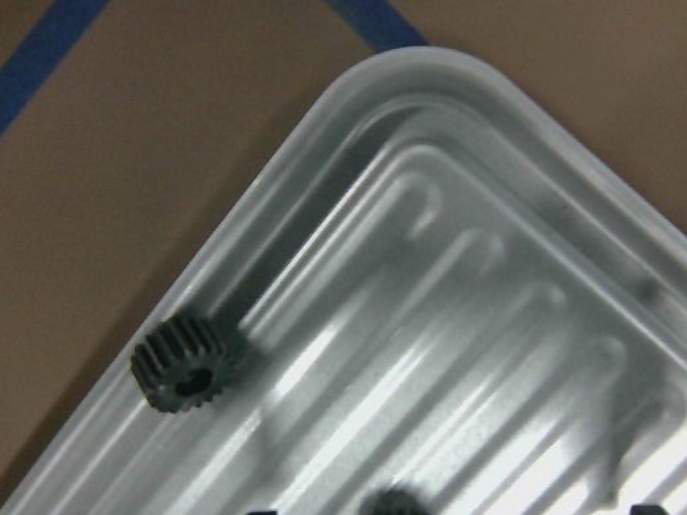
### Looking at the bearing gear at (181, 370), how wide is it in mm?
Around 20 millimetres.

